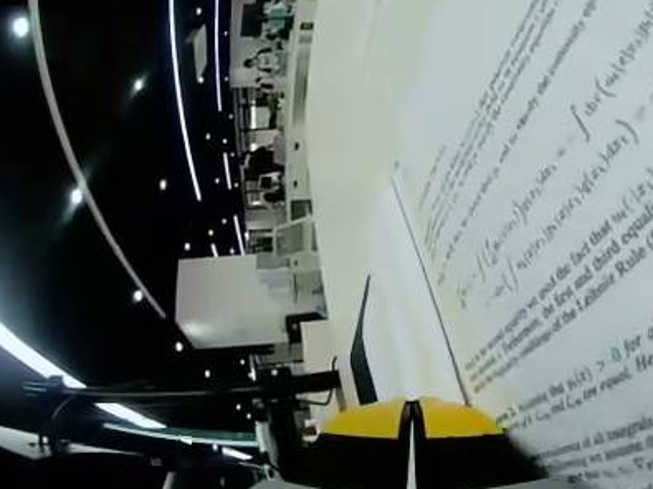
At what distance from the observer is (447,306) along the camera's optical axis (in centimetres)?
11.2

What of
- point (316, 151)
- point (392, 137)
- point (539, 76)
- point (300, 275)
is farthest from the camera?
point (300, 275)

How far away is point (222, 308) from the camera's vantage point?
430.9 centimetres

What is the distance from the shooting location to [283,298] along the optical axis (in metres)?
4.235

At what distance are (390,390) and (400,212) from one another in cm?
13.0

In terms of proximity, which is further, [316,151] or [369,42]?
[316,151]

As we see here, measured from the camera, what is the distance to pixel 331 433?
84 millimetres

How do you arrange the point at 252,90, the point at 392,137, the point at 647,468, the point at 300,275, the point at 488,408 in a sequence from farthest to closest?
the point at 252,90, the point at 300,275, the point at 392,137, the point at 488,408, the point at 647,468

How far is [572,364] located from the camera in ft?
0.172

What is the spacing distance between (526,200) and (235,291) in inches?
179.39

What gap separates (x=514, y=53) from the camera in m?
0.064

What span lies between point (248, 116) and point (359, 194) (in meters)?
5.903

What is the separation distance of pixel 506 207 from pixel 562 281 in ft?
0.080

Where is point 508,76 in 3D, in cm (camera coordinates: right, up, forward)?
(4.1, 4.1, 6.7)

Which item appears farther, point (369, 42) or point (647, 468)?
point (369, 42)

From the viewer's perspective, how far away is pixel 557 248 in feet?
0.188

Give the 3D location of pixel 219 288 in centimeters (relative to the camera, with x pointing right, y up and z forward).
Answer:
(-145.0, -56.6, 449.0)

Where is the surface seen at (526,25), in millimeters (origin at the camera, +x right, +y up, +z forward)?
(42, 51, 58)

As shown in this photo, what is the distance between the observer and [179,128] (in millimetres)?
4797

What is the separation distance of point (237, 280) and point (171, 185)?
1.760m

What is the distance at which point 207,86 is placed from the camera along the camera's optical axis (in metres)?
5.469

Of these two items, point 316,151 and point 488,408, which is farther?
point 316,151

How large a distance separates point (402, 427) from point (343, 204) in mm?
295
